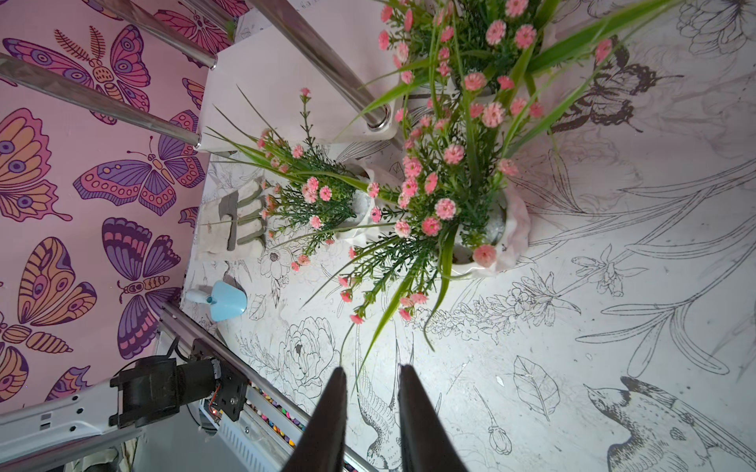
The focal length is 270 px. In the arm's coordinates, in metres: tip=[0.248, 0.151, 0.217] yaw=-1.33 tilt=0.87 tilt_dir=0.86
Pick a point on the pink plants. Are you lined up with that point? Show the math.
Pink plants: pixel (449, 175)
Spot straight below the gripper: (492, 325)
Offset right in the picture ~ 0.013 m (measured in the arm's xy plane; from this camera angle, the point appears left of the landing spot)
Offset up in the picture ~ 0.091 m
Picture right, in the arm's axes = (cos(yaw), sin(yaw)) = (cos(-1.33), sin(-1.33)) = (0.238, -0.971)
Picture up, in the arm's axes = (-sin(yaw), cos(yaw)) = (0.971, 0.238)
Move = offset right * picture right + offset up * picture up = 0.013 * (0.238, -0.971) + 0.091 * (0.971, 0.238) = (0.091, 0.009) m
Goal = tip + move = (0.248, 0.151) + (0.091, 0.009) = (0.339, 0.160) m
Length of the move = sqrt(0.091**2 + 0.009**2) = 0.091 m
Lined up (within 0.02 m)? 0.091 >= 0.02, so no
